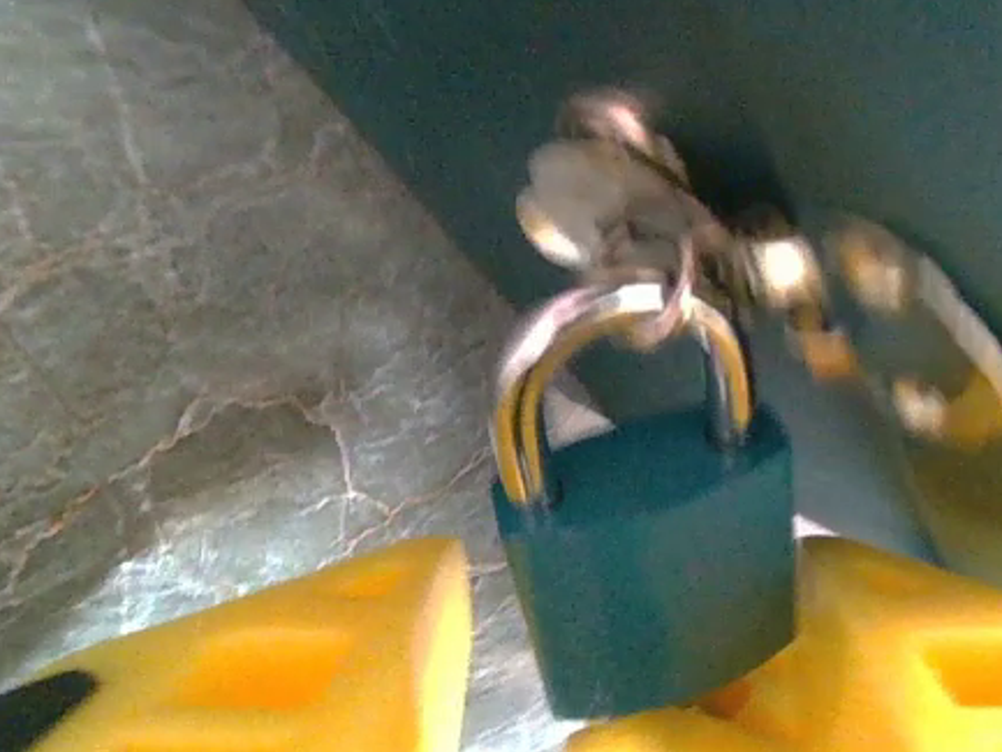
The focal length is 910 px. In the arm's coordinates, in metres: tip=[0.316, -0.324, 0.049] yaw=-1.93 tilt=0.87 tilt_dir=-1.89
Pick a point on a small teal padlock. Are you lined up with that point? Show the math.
Small teal padlock: at (649, 556)
Going straight down, the gripper lands at: (411, 448)
Gap right in the image: about -0.008 m (measured in the arm's xy plane; from this camera angle, the point appears right of the landing spot)
Gap up in the image: about 0.015 m (measured in the arm's xy plane; from this camera angle, the point appears below the landing spot)
Image right, in the arm's axes = (cos(yaw), sin(yaw)) = (cos(-1.93), sin(-1.93)) = (-0.352, -0.936)
Image up, in the arm's axes = (-sin(yaw), cos(yaw)) = (0.936, -0.352)
Move = gap right * image right + gap up * image up = -0.008 * (-0.352, -0.936) + 0.015 * (0.936, -0.352) = (0.017, 0.002) m
New position = tip + move = (0.316, -0.324) + (0.017, 0.002) = (0.333, -0.322) m
Distance to move = sqrt(0.017^2 + 0.002^2) = 0.017 m
Lined up (within 0.02 m)? 0.017 < 0.02, so yes
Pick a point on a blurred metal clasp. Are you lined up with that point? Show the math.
Blurred metal clasp: at (651, 209)
Going straight down, the gripper lands at: (411, 448)
Gap right in the image: about -0.006 m (measured in the arm's xy plane; from this camera angle, the point appears right of the landing spot)
Gap up in the image: about 0.046 m
Image right, in the arm's axes = (cos(yaw), sin(yaw)) = (cos(-1.93), sin(-1.93)) = (-0.352, -0.936)
Image up, in the arm's axes = (-sin(yaw), cos(yaw)) = (0.936, -0.352)
Move = gap right * image right + gap up * image up = -0.006 * (-0.352, -0.936) + 0.046 * (0.936, -0.352) = (0.045, -0.011) m
New position = tip + move = (0.316, -0.324) + (0.045, -0.011) = (0.361, -0.335) m
Distance to move = sqrt(0.045^2 + (-0.011)^2) = 0.046 m
Lined up (within 0.02 m)? 0.046 >= 0.02, so no
